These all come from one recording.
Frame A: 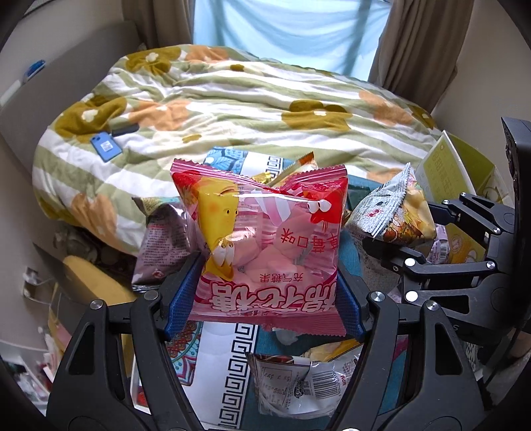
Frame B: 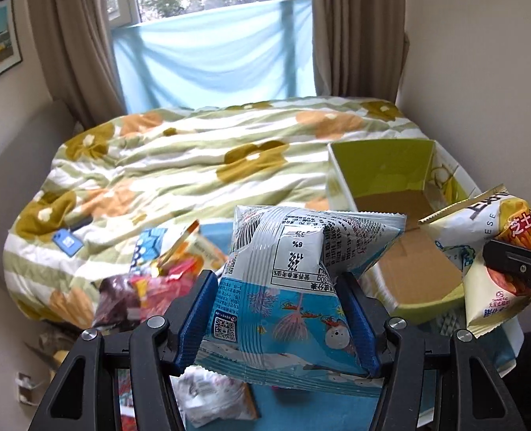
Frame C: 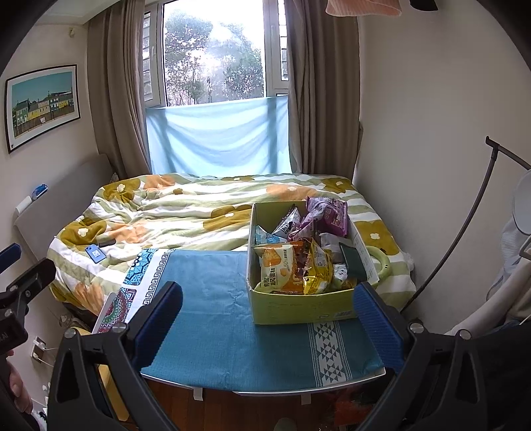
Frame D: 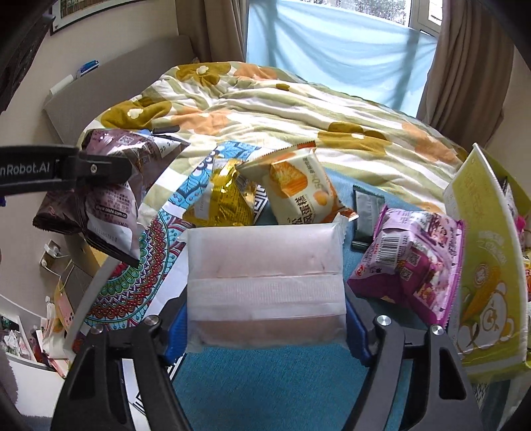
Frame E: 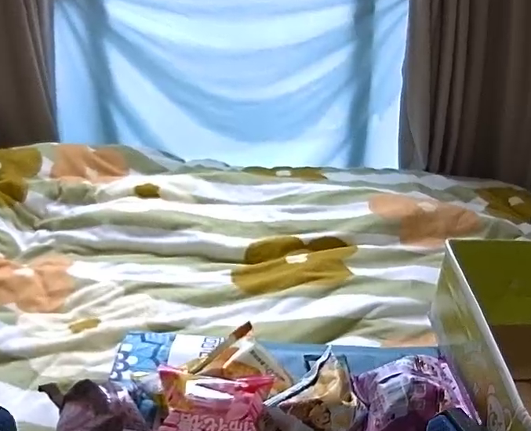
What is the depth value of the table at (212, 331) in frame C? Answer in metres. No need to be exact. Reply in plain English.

That's 0.37 meters.

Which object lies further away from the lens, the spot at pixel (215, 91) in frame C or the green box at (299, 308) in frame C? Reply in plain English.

The spot at pixel (215, 91) in frame C lies farther out.

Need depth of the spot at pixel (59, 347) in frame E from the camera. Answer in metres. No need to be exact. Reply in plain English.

It's 0.78 meters away.

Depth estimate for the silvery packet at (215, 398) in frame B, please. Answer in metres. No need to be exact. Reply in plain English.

Looks like 0.20 meters.

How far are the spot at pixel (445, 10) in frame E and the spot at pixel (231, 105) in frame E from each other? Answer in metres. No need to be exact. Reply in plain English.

They're about 0.77 meters apart.

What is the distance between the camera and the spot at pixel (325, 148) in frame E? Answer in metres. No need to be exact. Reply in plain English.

It's 1.68 meters away.

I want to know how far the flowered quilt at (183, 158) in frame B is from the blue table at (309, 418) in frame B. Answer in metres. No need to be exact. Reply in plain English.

About 0.90 meters, straight-line.

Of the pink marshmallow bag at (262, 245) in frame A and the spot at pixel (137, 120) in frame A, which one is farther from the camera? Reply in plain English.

The spot at pixel (137, 120) in frame A is further.

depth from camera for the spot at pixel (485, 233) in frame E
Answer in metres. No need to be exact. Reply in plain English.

Depth: 1.12 meters.

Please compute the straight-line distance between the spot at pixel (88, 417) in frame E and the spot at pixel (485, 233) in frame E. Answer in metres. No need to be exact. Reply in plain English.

Approximately 1.03 meters.

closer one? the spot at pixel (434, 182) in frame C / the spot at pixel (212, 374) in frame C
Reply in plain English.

The spot at pixel (212, 374) in frame C is nearer.

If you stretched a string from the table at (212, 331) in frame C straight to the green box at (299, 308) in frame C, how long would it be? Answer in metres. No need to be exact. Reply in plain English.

Roughly 0.19 meters.

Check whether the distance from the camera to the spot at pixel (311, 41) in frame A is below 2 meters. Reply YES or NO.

YES

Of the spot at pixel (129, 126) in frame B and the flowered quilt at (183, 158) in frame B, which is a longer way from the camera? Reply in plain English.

Looks like the spot at pixel (129, 126) in frame B.

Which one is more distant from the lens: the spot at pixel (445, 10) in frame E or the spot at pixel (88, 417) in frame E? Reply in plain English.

The spot at pixel (445, 10) in frame E is further away.

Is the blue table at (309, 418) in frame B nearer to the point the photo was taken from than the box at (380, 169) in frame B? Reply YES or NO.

YES

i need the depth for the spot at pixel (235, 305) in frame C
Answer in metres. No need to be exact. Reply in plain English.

I'd say 0.42 meters.

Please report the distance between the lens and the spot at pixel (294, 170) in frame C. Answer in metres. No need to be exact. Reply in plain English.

It's 1.57 meters away.

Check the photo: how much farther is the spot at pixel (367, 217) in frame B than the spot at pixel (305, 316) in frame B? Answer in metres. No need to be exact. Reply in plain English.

That's about 0.02 meters.

